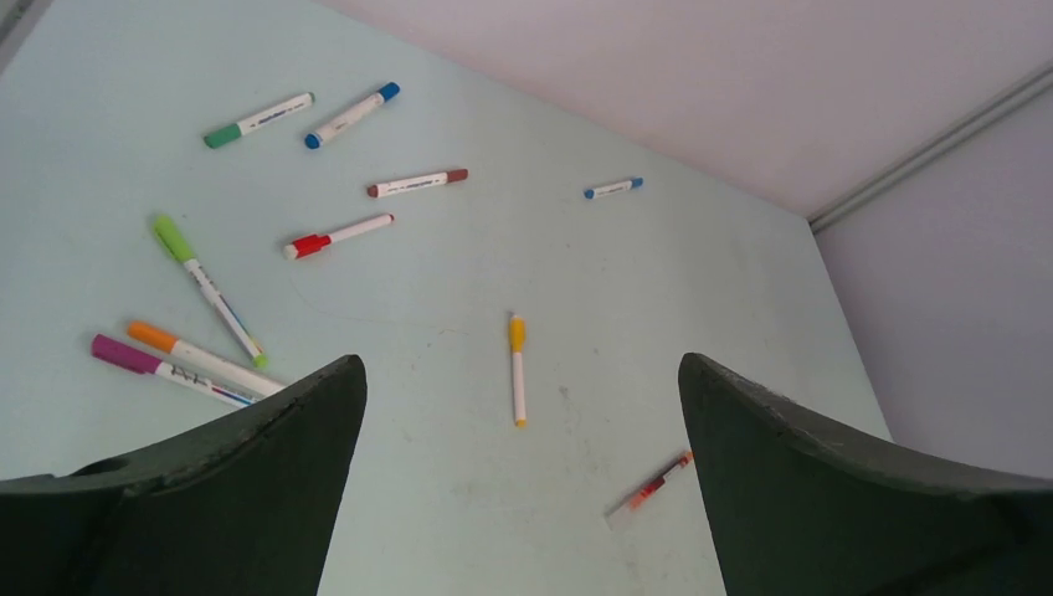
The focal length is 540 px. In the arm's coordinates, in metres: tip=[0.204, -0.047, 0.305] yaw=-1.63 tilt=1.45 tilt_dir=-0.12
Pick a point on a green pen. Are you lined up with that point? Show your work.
Green pen: at (165, 232)
Where the gripper would land if lowered vertically: (318, 521)
Offset right in the image ≈ -0.154 m
Offset up in the image ≈ 0.192 m
Image right, in the arm's axes = (cos(yaw), sin(yaw)) = (cos(-1.63), sin(-1.63)) = (-0.059, -0.998)
Image up, in the arm's axes = (-sin(yaw), cos(yaw)) = (0.998, -0.059)
Move = offset right × image right + offset up × image up = -0.154 × (-0.059, -0.998) + 0.192 × (0.998, -0.059) = (0.201, 0.142) m
New position = tip + move = (0.204, -0.047) + (0.201, 0.142) = (0.405, 0.095) m
Distance to move = √(0.201² + 0.142²) = 0.246 m
Lined up (within 0.02 m)? 0.246 ≥ 0.02, so no
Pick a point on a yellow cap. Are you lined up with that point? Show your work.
Yellow cap: at (517, 328)
Where the gripper would land if lowered vertically: (318, 521)
Offset right in the image ≈ 0.151 m
Offset up in the image ≈ 0.190 m
Image right, in the arm's axes = (cos(yaw), sin(yaw)) = (cos(-1.63), sin(-1.63)) = (-0.059, -0.998)
Image up, in the arm's axes = (-sin(yaw), cos(yaw)) = (0.998, -0.059)
Move = offset right × image right + offset up × image up = 0.151 × (-0.059, -0.998) + 0.190 × (0.998, -0.059) = (0.181, -0.162) m
New position = tip + move = (0.204, -0.047) + (0.181, -0.162) = (0.385, -0.209) m
Distance to move = √(0.181² + (-0.162)²) = 0.243 m
Lined up (within 0.02 m)? 0.243 ≥ 0.02, so no
